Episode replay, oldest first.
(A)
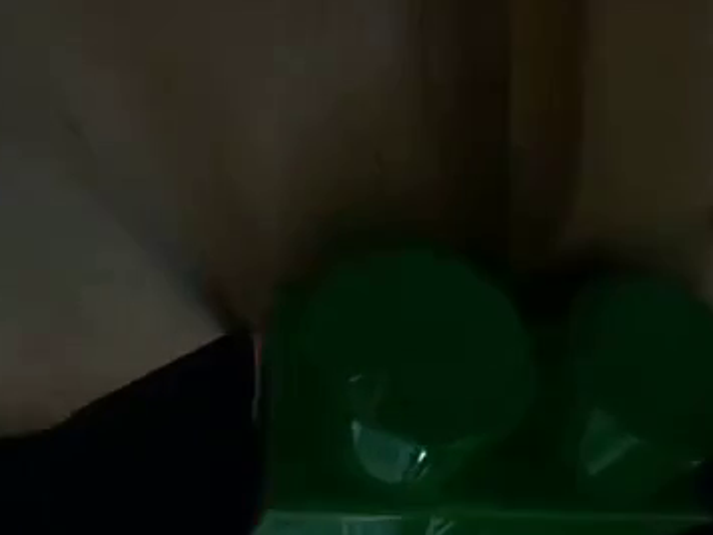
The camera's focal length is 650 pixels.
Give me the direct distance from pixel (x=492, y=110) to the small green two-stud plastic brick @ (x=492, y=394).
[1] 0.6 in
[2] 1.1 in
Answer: 2
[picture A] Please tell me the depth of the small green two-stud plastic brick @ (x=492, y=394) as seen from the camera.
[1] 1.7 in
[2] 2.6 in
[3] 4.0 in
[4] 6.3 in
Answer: 2
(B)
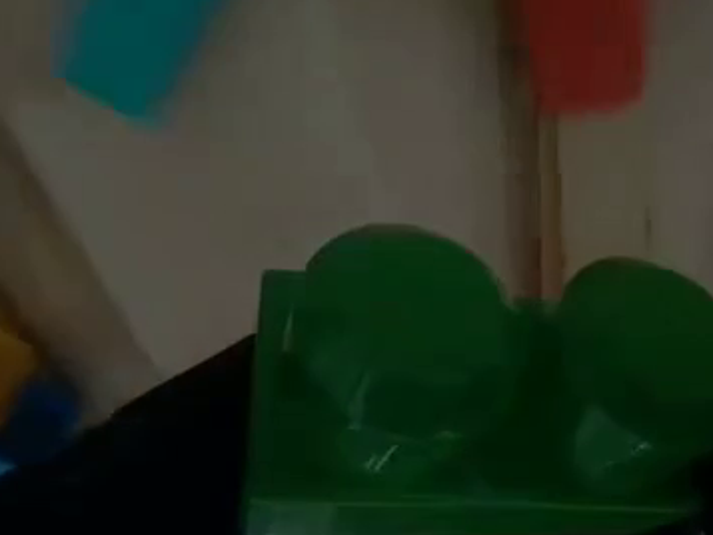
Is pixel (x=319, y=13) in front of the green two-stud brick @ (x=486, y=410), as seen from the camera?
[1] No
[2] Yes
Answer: 1
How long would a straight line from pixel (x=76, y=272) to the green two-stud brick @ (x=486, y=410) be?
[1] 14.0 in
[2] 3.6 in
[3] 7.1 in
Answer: 3
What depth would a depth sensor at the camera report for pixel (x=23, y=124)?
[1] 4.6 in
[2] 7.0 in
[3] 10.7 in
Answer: 2
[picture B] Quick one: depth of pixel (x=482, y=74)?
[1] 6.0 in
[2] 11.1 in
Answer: 1
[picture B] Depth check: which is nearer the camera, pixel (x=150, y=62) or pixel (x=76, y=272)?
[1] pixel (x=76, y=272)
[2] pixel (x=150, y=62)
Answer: 2
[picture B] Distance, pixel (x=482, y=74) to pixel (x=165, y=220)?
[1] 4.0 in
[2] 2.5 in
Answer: 1
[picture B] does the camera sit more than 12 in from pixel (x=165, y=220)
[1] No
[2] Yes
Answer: 1
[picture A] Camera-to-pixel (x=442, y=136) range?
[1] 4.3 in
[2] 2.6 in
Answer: 2
